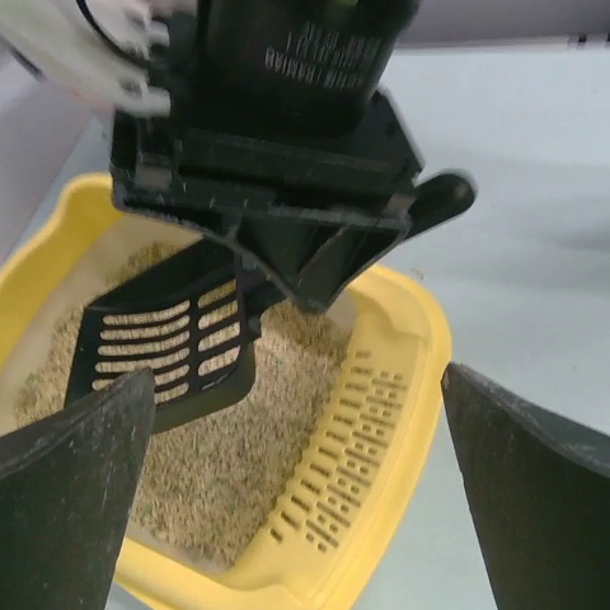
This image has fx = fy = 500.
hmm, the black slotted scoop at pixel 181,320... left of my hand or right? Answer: Left.
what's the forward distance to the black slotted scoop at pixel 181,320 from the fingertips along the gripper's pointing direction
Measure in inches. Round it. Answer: 4 in.
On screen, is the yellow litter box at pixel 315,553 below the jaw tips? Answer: Yes.
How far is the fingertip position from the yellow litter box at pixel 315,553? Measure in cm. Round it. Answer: 19 cm.
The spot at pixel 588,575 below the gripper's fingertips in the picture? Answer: Yes.
